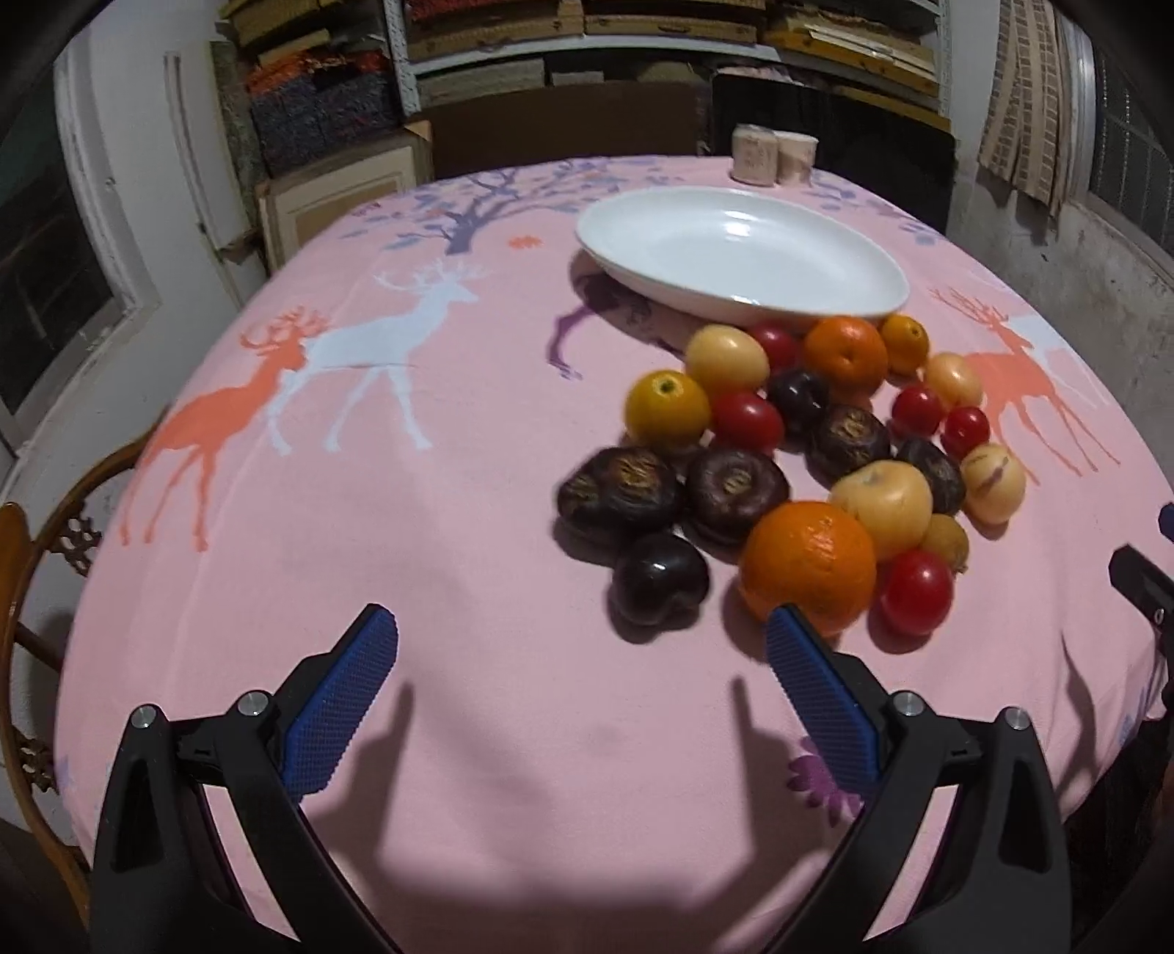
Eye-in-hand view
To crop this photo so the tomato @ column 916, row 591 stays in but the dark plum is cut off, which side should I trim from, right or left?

Left

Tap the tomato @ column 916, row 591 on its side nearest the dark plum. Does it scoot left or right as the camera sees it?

Right

